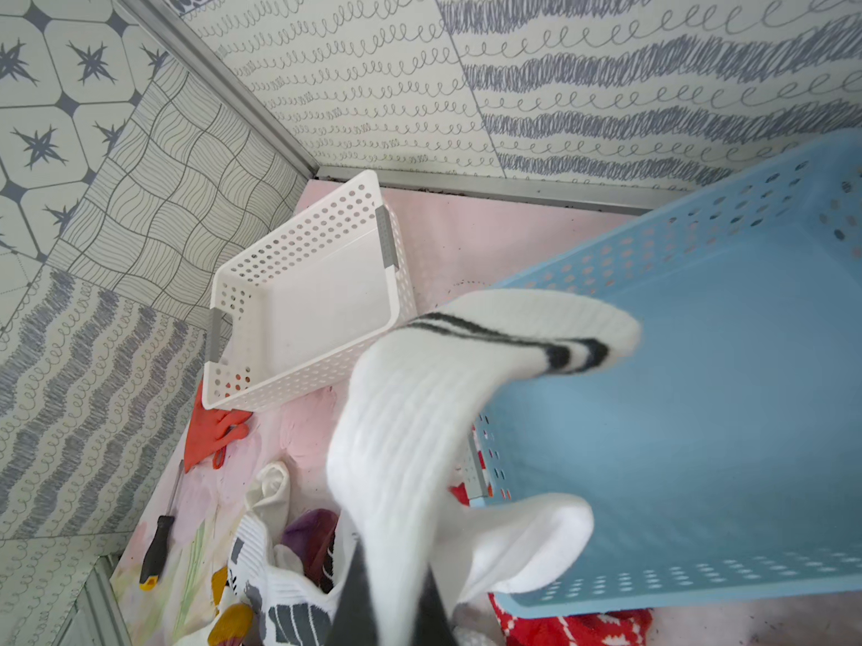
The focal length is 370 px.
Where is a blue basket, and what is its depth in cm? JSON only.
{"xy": [736, 451], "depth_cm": 25.7}
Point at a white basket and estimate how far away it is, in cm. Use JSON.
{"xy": [315, 290], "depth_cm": 55.0}
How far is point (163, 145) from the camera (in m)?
0.534
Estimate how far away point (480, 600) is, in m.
0.312
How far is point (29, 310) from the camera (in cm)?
47.2
